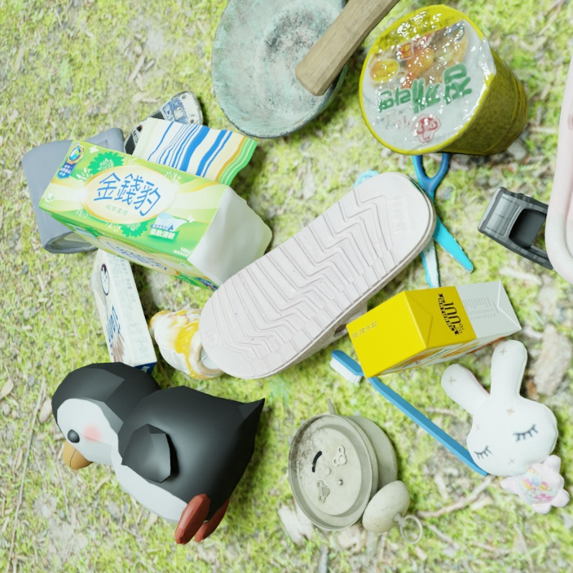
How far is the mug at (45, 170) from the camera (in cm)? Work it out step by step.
Opposite edges: (71, 140), (71, 253)
Real size across the line of sight ~ 12.5 cm
Size in the image = 253 - 140 = 113 px
Focal length ~ 750 px
Distance = focal length * real size / size in the image = 750 * 12.5 / 113 = 83.0 cm
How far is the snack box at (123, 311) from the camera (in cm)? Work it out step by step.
Opposite edges: (103, 250), (136, 367)
Real size across the line of sight ~ 12.7 cm
Size in the image = sqrt((136 - 103)**2 + (367 - 250)**2) = 122 px
Distance = focal length * real size / size in the image = 750 * 12.7 / 122 = 78.1 cm
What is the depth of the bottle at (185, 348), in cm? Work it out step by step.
Opposite edges: (171, 311), (197, 379)
Real size across the line of sight ~ 7.1 cm
Size in the image = sqrt((197 - 171)**2 + (379 - 311)**2) = 73 px
Distance = focal length * real size / size in the image = 750 * 7.1 / 73 = 72.9 cm
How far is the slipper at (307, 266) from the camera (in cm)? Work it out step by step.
Opposite edges: (208, 359), (431, 200)
Real size across the line of sight ~ 23.3 cm
Size in the image = sqrt((431 - 208)**2 + (359 - 200)**2) = 274 px
Distance = focal length * real size / size in the image = 750 * 23.3 / 274 = 63.8 cm
